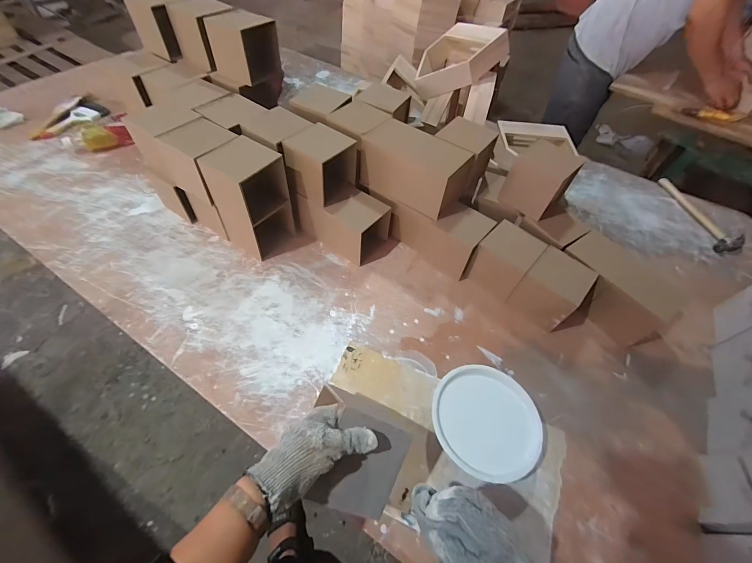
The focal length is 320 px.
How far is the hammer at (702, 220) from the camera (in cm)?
92.6
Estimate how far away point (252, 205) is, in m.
0.64
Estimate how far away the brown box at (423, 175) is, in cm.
72.4
